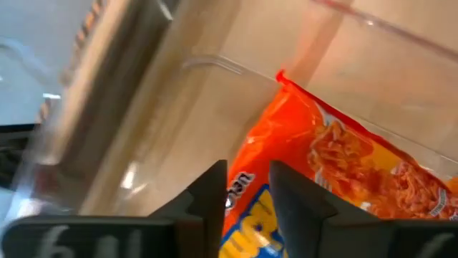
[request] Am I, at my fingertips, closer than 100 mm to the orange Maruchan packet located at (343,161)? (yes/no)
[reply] yes
